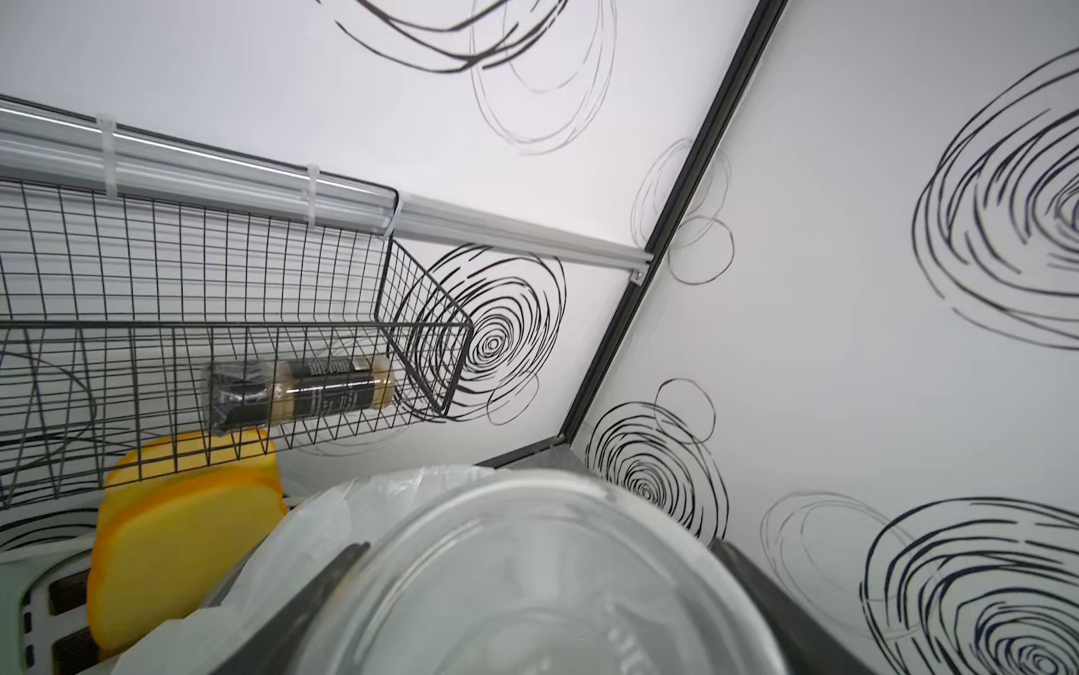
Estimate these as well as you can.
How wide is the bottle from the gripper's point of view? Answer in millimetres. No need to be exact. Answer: 36 mm
